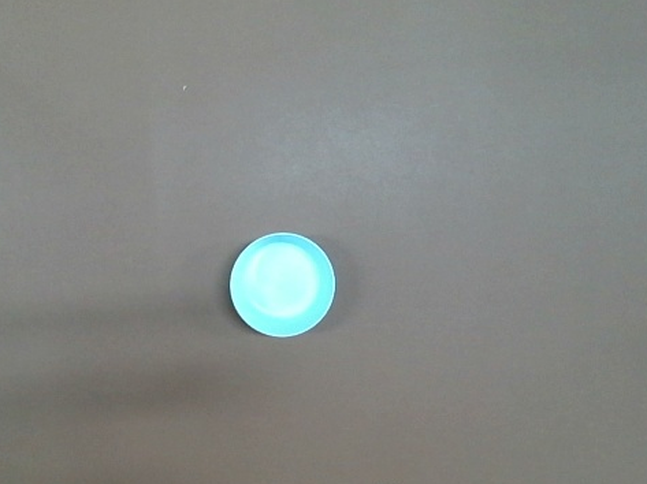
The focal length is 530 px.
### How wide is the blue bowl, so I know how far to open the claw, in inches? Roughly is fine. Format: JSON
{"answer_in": 5}

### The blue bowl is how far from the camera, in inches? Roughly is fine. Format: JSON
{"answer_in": 25}

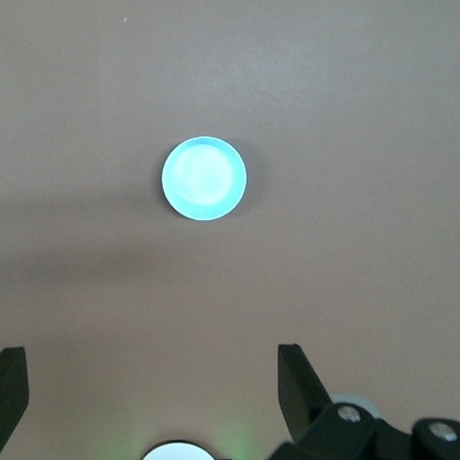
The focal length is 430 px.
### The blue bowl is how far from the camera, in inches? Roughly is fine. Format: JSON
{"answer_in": 25}

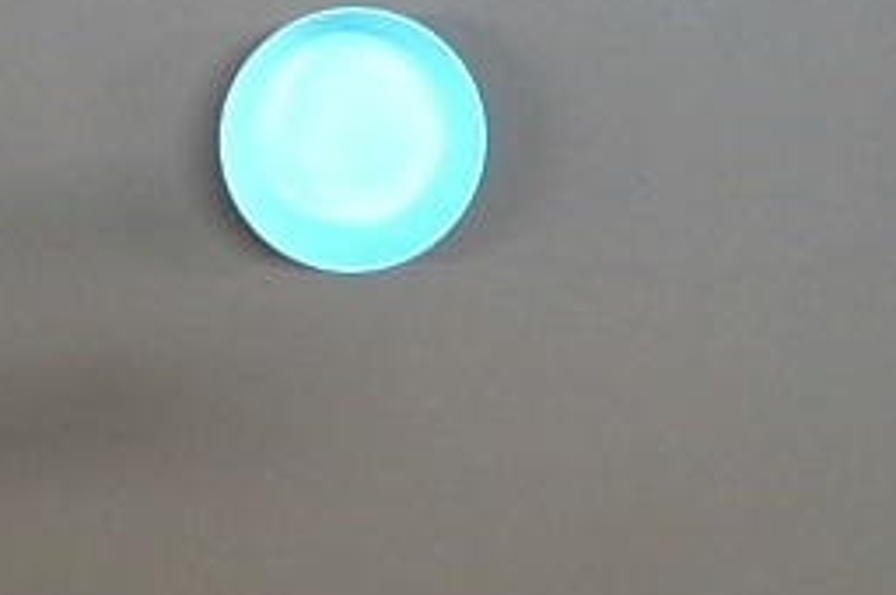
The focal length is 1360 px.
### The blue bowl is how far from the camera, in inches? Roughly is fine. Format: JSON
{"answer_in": 25}

